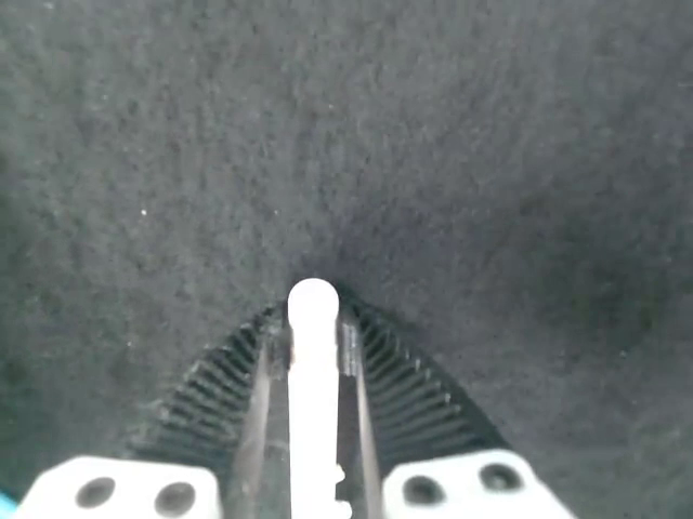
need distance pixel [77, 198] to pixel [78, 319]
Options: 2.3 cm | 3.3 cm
3.3 cm
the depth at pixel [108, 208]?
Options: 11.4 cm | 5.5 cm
11.4 cm
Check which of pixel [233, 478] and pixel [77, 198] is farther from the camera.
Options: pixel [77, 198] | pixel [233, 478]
pixel [77, 198]
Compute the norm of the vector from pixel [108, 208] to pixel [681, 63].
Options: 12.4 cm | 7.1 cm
12.4 cm
